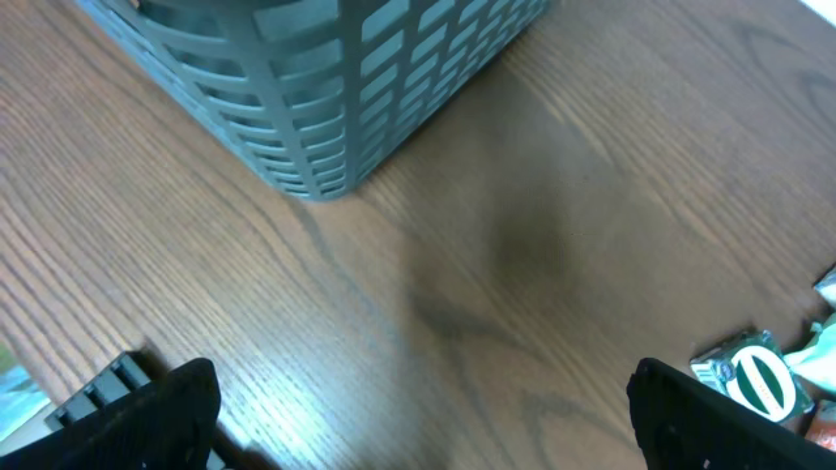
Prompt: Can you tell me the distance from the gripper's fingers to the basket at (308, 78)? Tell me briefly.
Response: 12.9 cm in a straight line.

